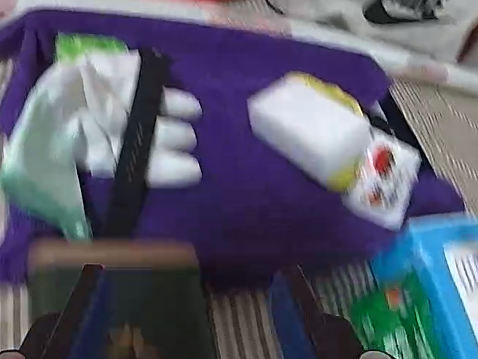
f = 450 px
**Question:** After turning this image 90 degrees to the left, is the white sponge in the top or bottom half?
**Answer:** top

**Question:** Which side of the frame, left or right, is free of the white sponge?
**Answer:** left

